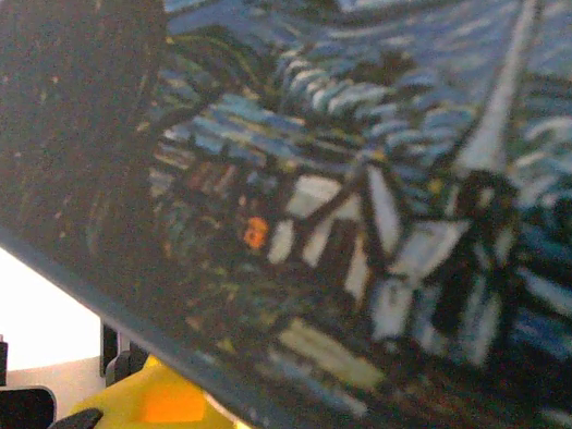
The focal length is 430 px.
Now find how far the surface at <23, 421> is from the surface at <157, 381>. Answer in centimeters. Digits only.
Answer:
9.9
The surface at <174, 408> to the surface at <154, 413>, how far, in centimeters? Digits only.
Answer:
0.3
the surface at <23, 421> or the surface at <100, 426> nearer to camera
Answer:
surface at <100, 426>
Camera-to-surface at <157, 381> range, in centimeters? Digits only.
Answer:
7.2
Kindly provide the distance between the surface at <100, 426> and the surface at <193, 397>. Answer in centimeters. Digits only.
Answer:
1.3
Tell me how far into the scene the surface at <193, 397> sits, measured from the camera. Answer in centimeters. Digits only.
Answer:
6.7
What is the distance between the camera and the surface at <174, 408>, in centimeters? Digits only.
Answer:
6.5
